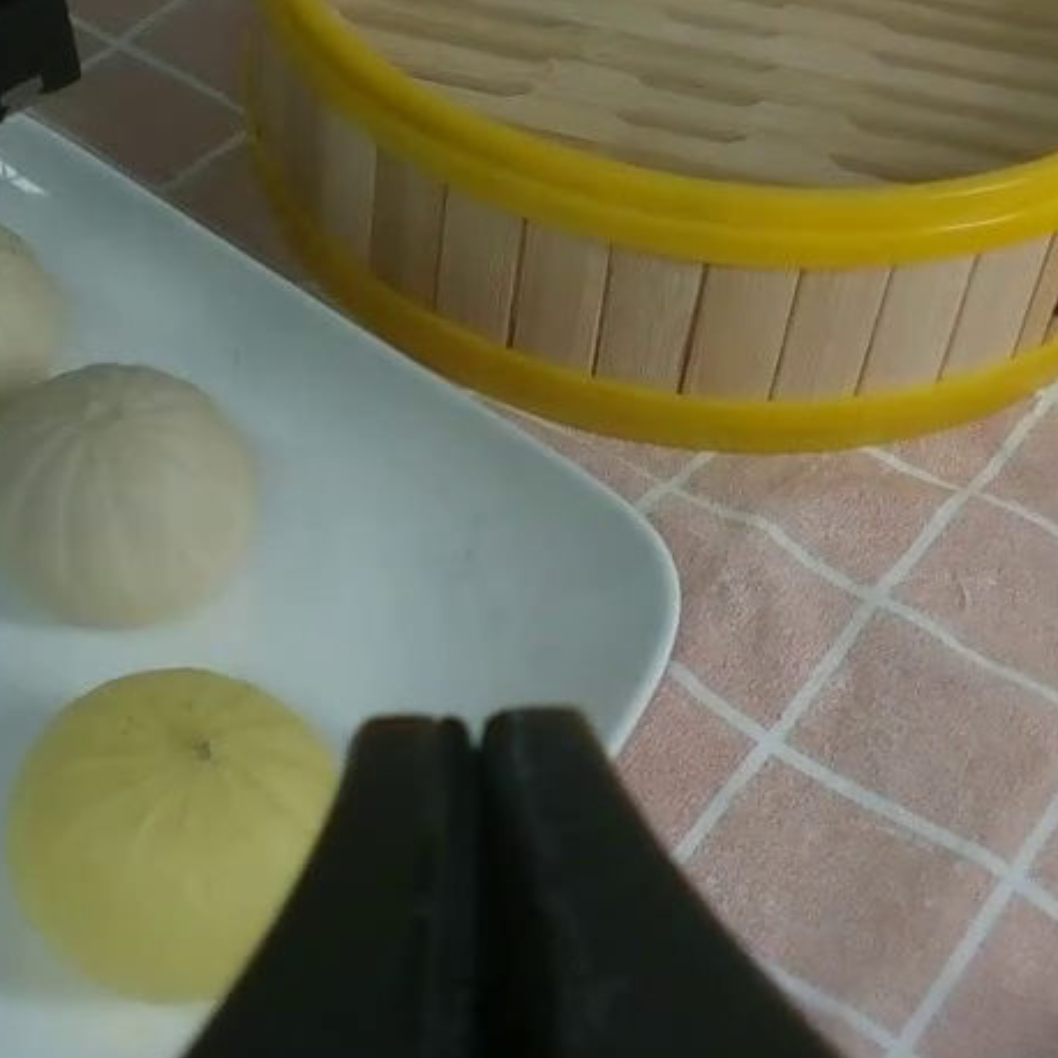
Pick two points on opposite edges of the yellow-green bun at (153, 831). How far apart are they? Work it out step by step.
True size ≈ 5.3 cm
Opposite edges: (77, 970), (237, 679)
Size in pixels = √((237 - 77)² + (970 - 679)²) = 332 px
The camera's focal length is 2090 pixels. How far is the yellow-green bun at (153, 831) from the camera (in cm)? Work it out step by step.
Depth = focal length · true size / size in pixels = 2090 · 5.3 / 332 = 33.4 cm
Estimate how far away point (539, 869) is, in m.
0.095
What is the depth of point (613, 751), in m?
0.362
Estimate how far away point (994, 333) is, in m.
0.441
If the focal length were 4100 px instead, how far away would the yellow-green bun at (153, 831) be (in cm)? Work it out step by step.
Depth = focal length · true size / size in pixels = 4100 · 5.3 / 332 = 65.5 cm
